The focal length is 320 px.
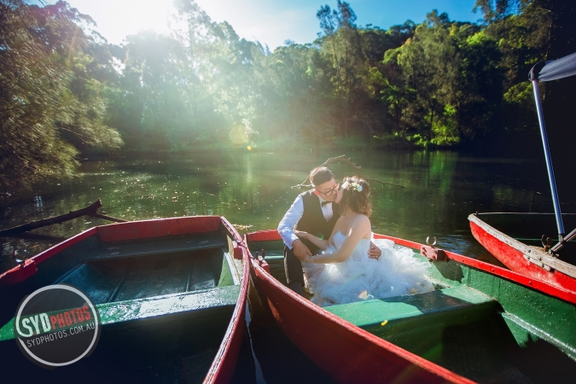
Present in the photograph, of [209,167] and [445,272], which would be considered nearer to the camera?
[445,272]

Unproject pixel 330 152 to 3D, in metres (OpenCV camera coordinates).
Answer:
(4.78, -4.44, 35.88)

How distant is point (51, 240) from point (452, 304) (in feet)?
28.0

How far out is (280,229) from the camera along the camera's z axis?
3990 mm

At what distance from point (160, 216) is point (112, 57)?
38988 mm

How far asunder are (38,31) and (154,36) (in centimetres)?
3431

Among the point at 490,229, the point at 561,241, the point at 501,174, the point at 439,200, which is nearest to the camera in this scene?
the point at 561,241

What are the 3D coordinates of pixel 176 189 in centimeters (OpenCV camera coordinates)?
(-542, -10, 1553)

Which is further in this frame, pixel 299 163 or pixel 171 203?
pixel 299 163

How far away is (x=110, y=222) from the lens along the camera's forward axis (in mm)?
10836

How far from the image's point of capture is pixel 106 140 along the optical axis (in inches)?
498

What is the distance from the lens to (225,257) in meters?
4.81

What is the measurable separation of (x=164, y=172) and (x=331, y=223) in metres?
19.6

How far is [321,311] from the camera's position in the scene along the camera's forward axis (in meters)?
2.55

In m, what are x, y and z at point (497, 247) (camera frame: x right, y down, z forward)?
(3.87, 1.03, 5.91)

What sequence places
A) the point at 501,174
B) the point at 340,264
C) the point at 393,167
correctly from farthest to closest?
1. the point at 393,167
2. the point at 501,174
3. the point at 340,264

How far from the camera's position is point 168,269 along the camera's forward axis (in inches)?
197

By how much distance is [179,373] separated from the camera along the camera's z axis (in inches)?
104

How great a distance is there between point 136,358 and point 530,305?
3.53 meters

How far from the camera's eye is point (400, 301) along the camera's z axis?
10.1ft

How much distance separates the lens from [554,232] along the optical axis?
7918mm

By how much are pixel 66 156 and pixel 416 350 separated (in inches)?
451

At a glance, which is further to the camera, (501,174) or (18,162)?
(501,174)
